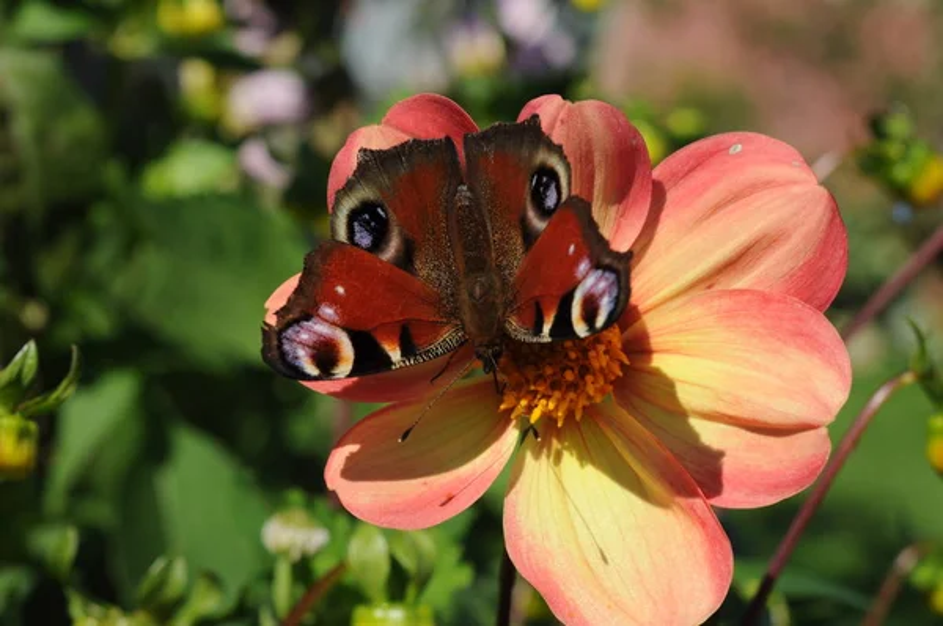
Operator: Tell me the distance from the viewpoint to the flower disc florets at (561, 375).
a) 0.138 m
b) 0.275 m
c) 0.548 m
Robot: b)
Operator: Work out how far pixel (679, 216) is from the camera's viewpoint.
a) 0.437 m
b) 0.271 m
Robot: b)
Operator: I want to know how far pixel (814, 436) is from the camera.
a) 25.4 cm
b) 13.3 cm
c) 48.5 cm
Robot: a)
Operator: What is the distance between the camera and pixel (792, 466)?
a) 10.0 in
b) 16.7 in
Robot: a)
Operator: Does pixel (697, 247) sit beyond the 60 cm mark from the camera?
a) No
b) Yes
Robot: a)
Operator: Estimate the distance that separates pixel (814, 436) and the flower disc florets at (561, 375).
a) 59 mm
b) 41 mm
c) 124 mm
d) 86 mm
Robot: b)
